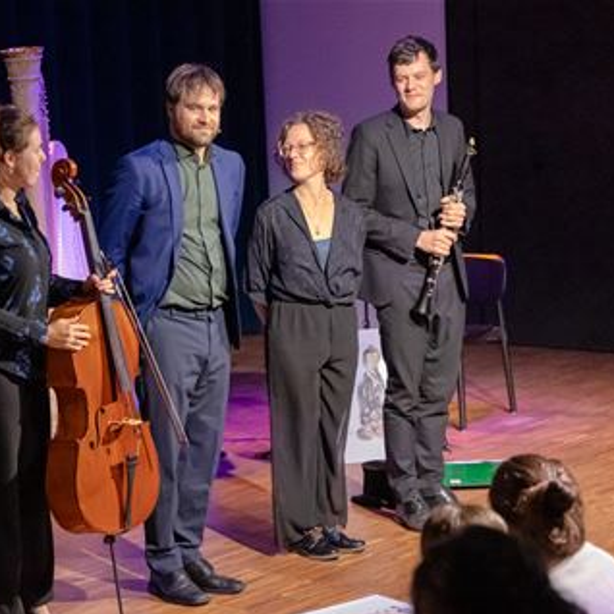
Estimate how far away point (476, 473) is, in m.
5.889
